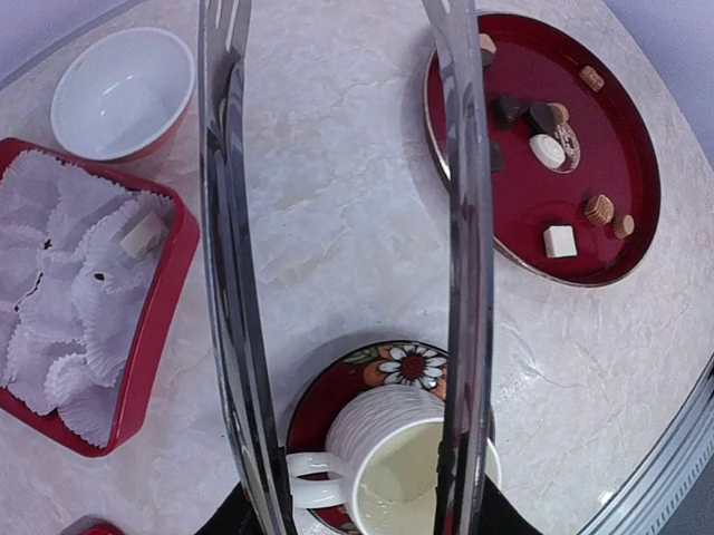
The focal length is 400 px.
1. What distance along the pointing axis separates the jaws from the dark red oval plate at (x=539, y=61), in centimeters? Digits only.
37
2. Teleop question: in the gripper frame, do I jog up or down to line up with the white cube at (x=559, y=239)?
down
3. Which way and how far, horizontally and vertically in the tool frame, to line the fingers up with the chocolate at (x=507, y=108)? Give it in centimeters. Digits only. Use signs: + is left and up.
(-14, +8)
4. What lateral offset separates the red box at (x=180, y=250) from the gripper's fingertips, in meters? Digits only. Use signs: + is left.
+0.12
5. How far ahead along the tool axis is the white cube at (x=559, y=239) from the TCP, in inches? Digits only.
9
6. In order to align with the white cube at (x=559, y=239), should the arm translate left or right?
right
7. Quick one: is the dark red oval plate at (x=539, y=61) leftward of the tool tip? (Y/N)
N
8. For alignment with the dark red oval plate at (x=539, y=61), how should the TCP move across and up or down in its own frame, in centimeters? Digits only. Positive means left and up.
(-21, +13)
